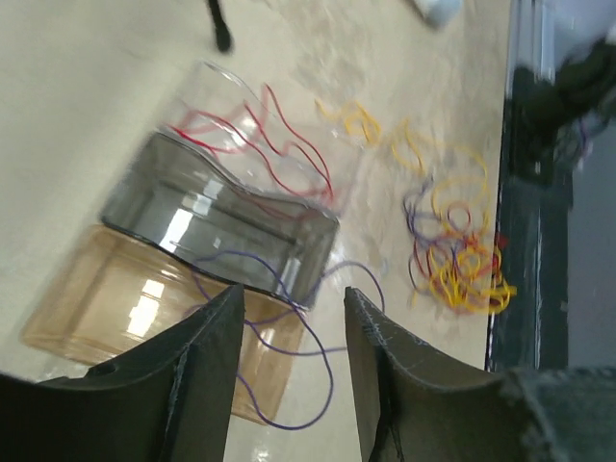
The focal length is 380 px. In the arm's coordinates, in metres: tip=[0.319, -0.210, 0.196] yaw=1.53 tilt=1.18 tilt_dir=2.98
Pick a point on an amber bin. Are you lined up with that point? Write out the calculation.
Amber bin: pixel (120, 291)
Spot straight below the gripper: (237, 328)
Gap right in the image ≈ -0.095 m
Gap up in the image ≈ 0.025 m
Image right, in the arm's axes = (cos(yaw), sin(yaw)) = (cos(1.53), sin(1.53)) = (0.041, 0.999)
Image up, in the arm's axes = (-sin(yaw), cos(yaw)) = (-0.999, 0.041)
Move = gap right · image right + gap up · image up = -0.095 · (0.041, 0.999) + 0.025 · (-0.999, 0.041) = (-0.029, -0.094) m
Goal = tip + move = (0.319, -0.210) + (-0.029, -0.094) = (0.290, -0.304) m
Distance to move = √((-0.029)² + (-0.094)²) = 0.098 m
Lined up (within 0.02 m)? 0.098 ≥ 0.02, so no
